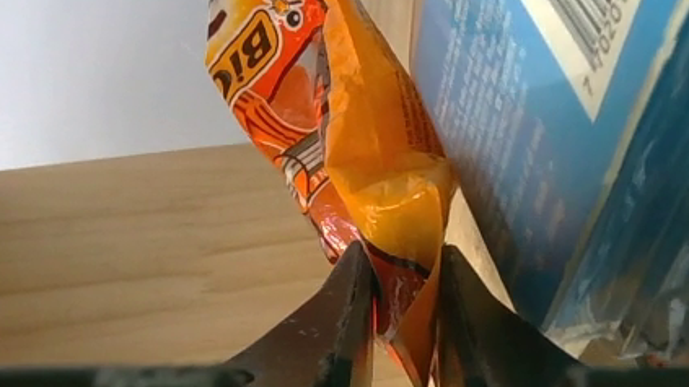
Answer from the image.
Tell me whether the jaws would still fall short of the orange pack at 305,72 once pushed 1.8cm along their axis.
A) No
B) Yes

B

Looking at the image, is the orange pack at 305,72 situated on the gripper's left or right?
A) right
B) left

B

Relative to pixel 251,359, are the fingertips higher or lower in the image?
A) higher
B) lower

A

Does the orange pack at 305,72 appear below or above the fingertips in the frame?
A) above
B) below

A

